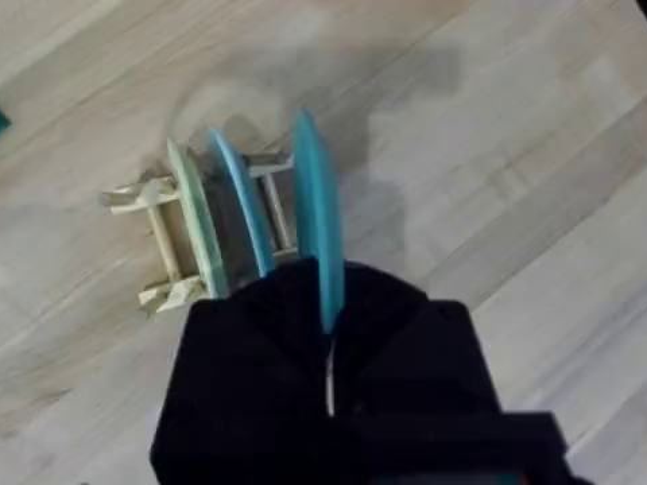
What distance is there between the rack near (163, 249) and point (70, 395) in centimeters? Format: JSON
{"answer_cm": 11.7}
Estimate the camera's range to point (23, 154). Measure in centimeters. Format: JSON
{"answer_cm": 31.9}
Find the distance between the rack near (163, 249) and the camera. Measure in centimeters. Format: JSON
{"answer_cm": 33.3}
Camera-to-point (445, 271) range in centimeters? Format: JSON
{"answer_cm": 36.8}
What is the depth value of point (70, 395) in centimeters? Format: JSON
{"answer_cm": 33.4}
